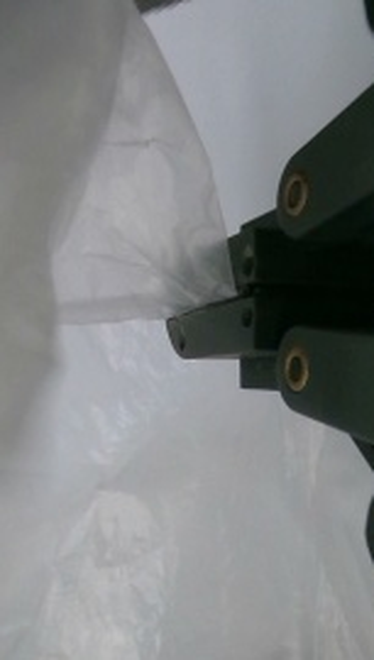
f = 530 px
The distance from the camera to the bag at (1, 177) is 19 centimetres.
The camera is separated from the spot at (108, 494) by 20 centimetres.
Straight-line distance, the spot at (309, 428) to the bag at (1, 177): 14 centimetres.
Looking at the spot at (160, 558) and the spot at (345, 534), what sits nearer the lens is the spot at (345, 534).
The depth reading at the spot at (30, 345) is 20 centimetres.
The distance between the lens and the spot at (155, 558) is 20 centimetres.
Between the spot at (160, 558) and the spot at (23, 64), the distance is 18 centimetres.
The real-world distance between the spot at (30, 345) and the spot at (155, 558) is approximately 9 centimetres.
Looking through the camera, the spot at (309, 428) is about 16 centimetres away.
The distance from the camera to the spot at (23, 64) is 18 centimetres.
